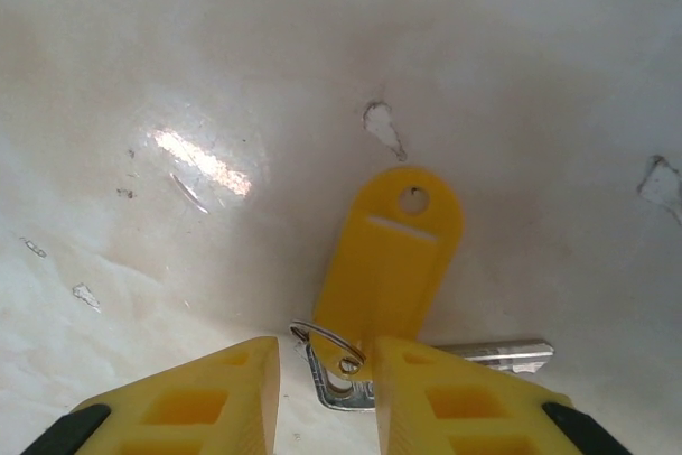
Query: If the robot collected items in top-down order as shown in the photo, which of the silver key at (x=492, y=352) or the yellow tag at (x=390, y=254) would be collected later?
Result: the silver key
Query: If the robot shifts sideways to the camera's right, does it go toward or away from the silver key at (x=492, y=352)?
Result: toward
